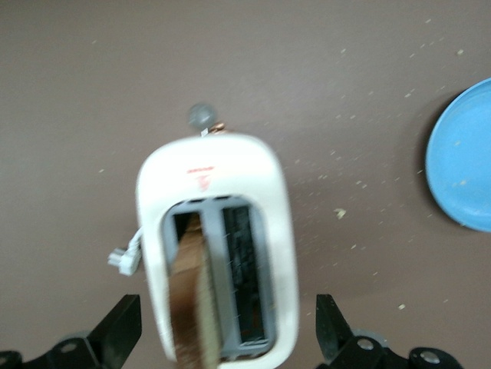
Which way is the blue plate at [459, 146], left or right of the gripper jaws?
Right
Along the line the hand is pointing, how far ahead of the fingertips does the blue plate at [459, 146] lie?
231 mm
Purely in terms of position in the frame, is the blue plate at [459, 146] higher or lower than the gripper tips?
Higher
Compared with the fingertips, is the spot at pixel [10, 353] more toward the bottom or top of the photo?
Bottom
